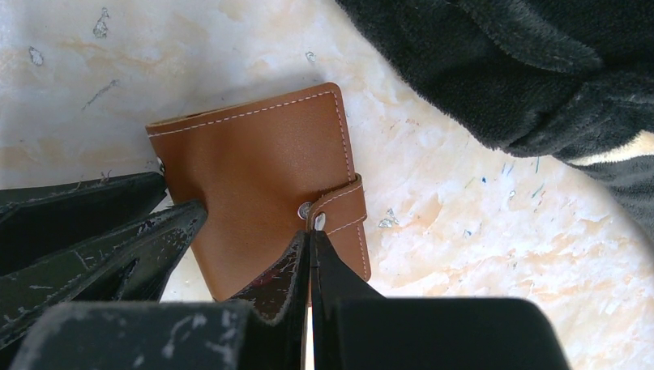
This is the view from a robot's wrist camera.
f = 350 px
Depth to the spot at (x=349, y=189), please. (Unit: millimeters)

160 mm

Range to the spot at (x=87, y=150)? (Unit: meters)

0.138 m

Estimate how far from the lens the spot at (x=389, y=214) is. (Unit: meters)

0.193 m

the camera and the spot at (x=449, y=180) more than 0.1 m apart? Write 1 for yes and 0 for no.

1

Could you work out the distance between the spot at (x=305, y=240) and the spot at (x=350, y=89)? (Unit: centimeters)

7.5 cm

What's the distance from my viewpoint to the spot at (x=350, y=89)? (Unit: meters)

0.161 m

